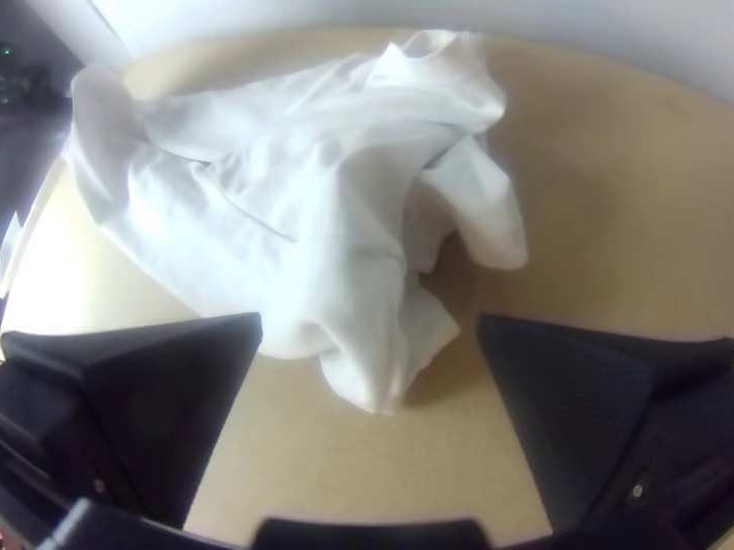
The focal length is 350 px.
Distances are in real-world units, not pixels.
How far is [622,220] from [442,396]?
0.162 meters

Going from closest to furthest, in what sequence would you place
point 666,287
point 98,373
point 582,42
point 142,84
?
point 98,373 → point 666,287 → point 582,42 → point 142,84

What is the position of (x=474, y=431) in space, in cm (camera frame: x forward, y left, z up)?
(17.8, -6.0, -9.0)

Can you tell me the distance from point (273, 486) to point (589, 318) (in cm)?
22.5

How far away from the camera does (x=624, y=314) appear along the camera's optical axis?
170 mm

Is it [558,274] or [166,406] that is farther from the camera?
[558,274]

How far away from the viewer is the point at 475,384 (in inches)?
7.36

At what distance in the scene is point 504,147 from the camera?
227 millimetres

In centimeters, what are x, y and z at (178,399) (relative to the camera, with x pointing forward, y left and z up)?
(6.7, 4.2, -2.9)

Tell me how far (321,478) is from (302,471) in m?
0.014

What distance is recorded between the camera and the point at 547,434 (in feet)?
0.227

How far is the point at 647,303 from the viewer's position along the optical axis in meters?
0.166

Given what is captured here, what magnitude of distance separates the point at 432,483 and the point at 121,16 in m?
1.150

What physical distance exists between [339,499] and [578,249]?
215 mm

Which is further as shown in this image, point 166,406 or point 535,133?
point 535,133

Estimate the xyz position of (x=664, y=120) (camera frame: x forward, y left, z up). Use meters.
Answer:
(0.190, -0.249, 0.119)

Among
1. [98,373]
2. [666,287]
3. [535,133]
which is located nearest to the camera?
[98,373]

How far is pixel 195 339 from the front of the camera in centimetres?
7.5

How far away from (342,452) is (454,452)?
0.219 feet

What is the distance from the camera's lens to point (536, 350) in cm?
7.5

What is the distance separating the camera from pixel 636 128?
19.7 centimetres

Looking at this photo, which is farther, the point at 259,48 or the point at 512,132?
the point at 259,48

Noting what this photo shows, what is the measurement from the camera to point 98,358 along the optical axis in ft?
0.153
